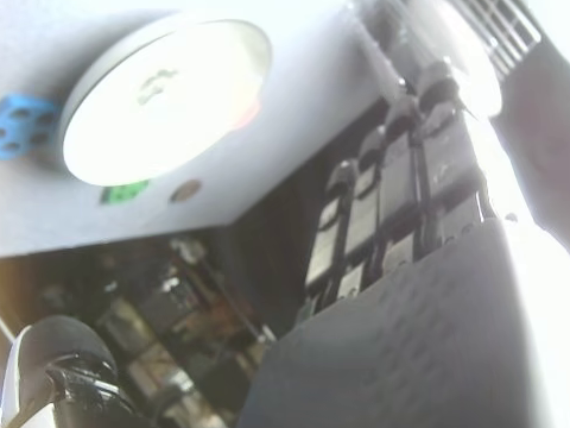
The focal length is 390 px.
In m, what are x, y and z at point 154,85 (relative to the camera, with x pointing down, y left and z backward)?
(-0.099, 0.099, -0.321)

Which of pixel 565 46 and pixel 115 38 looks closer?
pixel 115 38

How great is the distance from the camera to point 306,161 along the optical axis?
0.87m

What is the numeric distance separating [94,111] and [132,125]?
54 mm

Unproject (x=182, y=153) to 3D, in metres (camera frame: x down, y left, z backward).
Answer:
(-0.060, 0.102, -0.413)

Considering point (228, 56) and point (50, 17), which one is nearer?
point (50, 17)

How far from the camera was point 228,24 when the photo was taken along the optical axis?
0.28 metres

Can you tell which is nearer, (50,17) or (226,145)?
(50,17)

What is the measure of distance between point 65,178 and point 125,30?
16.7 cm

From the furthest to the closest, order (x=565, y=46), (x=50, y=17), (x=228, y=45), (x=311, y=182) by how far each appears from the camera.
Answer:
1. (x=311, y=182)
2. (x=565, y=46)
3. (x=228, y=45)
4. (x=50, y=17)

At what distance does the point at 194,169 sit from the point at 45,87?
268 millimetres

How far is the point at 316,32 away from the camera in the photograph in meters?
0.42

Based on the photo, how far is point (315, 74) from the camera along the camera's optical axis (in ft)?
1.67

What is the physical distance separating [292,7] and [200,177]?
278mm

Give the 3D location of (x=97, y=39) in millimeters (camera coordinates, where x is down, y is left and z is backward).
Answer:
(-107, 114, -259)

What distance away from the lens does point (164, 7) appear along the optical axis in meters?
0.27

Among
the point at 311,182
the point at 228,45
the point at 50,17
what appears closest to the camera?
the point at 50,17

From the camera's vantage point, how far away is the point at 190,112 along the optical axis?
1.239 ft

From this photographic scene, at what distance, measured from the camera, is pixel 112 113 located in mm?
311

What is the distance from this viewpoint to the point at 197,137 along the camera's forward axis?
1.343 feet

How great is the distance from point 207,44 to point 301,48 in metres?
0.15

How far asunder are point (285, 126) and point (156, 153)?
25.8 cm

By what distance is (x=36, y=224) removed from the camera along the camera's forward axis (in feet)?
1.34
